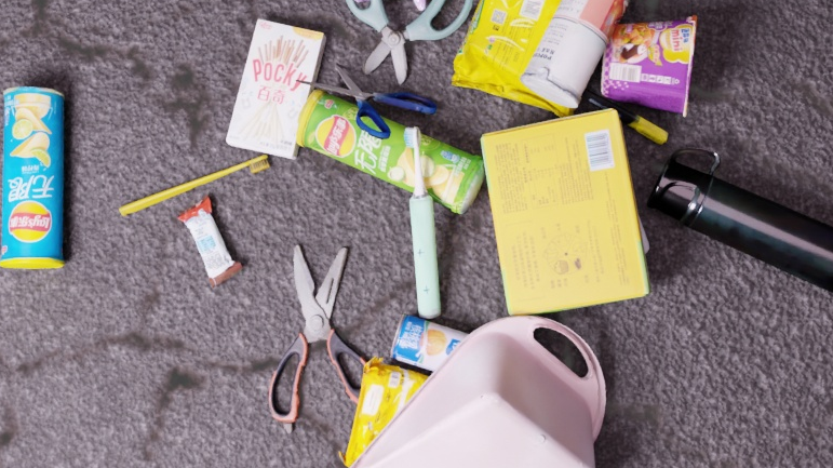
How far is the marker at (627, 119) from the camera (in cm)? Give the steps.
Edge pixels: (586, 91), (667, 141)
True size across the line of sight ≈ 10.9 cm
Size in the image = √((667 - 586)² + (141 - 91)²) = 95 px
Focal length ≈ 990 px
Distance = focal length × true size / size in the image = 990 × 10.9 / 95 = 113.6 cm
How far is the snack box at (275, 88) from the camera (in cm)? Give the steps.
Edge pixels: (292, 26), (259, 152)
True size across the line of sight ≈ 15.7 cm
Size in the image = √((292 - 259)² + (152 - 26)²) = 130 px
Distance = focal length × true size / size in the image = 990 × 15.7 / 130 = 119.6 cm
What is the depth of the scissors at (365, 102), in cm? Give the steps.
Edge pixels: (300, 80), (436, 110)
True size across the line of sight ≈ 16.1 cm
Size in the image = √((436 - 300)² + (110 - 80)²) = 139 px
Distance = focal length × true size / size in the image = 990 × 16.1 / 139 = 114.7 cm
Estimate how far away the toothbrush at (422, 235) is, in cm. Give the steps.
Edge pixels: (415, 127), (430, 319)
True size across the line of sight ≈ 21.7 cm
Size in the image = √((430 - 415)² + (319 - 127)²) = 193 px
Distance = focal length × true size / size in the image = 990 × 21.7 / 193 = 111.3 cm
